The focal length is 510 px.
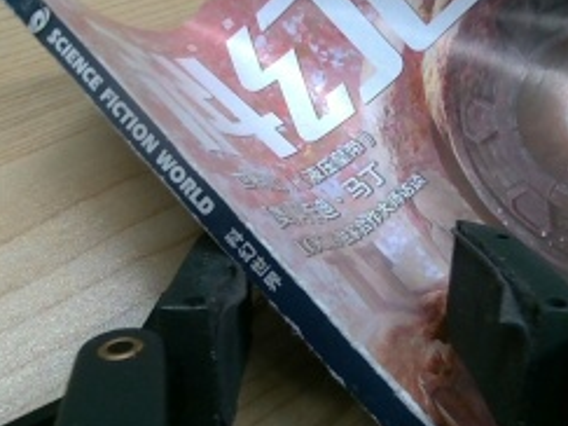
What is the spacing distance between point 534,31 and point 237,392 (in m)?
0.119

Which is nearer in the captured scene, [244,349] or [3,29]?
[244,349]

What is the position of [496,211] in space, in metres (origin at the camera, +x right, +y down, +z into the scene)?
(0.053, 0.000, 0.124)

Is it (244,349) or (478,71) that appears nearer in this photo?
(244,349)

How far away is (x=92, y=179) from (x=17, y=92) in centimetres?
3.4

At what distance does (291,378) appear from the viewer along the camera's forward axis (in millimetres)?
107

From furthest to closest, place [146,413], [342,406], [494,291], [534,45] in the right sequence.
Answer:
1. [534,45]
2. [342,406]
3. [494,291]
4. [146,413]

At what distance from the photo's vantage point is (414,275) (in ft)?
0.337

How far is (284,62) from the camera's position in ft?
0.485

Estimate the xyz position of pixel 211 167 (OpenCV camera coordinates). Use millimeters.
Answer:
(-12, -8, 86)

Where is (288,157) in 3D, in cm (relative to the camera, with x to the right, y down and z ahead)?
(0.1, -1.3, 11.9)

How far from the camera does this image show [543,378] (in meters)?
0.070

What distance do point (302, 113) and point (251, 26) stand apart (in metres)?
0.036

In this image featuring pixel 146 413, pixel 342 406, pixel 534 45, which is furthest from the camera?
pixel 534 45

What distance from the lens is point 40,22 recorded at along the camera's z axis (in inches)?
3.93

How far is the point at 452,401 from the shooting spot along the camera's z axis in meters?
0.086

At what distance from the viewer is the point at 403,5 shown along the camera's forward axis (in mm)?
146

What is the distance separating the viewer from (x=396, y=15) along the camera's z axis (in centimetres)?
14.7

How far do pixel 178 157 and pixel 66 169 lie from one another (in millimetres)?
57

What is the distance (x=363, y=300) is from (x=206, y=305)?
0.033 m

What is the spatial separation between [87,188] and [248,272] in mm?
62

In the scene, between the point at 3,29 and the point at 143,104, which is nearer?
the point at 143,104

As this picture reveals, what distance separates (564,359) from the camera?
69 millimetres
